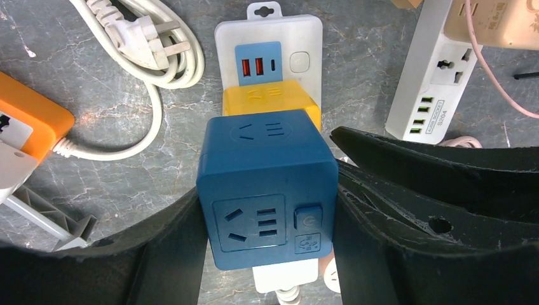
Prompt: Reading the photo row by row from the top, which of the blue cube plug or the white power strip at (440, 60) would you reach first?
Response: the white power strip

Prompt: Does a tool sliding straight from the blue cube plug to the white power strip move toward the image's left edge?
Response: no

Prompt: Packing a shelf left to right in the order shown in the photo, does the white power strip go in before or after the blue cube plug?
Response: after

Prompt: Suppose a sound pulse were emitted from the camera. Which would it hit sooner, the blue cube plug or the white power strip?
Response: the blue cube plug

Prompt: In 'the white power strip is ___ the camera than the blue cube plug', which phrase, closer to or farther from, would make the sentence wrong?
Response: closer to

